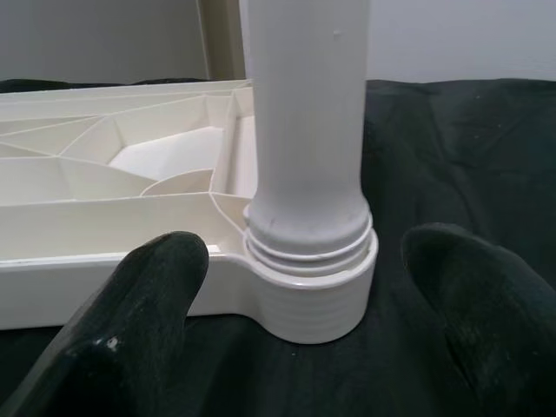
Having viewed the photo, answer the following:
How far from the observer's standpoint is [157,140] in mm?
313

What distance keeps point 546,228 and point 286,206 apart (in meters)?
0.159

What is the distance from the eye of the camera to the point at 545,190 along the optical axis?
0.725 feet

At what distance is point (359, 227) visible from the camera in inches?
4.65

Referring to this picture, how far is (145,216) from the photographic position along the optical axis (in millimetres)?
145

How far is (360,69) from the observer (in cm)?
9.8

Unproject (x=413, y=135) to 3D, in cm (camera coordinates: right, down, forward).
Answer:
(12.3, -6.3, 32.0)

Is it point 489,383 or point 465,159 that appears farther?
point 465,159

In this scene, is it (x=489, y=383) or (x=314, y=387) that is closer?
(x=489, y=383)

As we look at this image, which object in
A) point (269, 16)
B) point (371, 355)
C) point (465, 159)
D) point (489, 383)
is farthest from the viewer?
point (465, 159)

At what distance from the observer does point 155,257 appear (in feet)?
0.248

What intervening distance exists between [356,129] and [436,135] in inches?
9.70

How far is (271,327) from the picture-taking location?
13.0 cm

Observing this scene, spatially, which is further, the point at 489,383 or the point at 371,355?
the point at 371,355

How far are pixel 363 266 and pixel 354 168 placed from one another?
0.034 m

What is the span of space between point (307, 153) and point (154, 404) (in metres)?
0.072

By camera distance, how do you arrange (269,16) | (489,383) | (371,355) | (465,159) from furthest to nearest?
(465,159) > (371,355) > (269,16) > (489,383)

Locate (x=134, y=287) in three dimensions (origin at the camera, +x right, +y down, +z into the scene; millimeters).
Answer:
(-27, 16, 65)

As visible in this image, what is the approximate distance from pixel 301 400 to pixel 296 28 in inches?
4.27

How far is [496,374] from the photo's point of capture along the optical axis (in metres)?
0.063

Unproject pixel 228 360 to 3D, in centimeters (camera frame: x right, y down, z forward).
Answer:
(-1.8, 5.5, 12.4)

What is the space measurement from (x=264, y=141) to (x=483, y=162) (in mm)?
226

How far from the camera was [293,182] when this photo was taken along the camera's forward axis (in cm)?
10.8
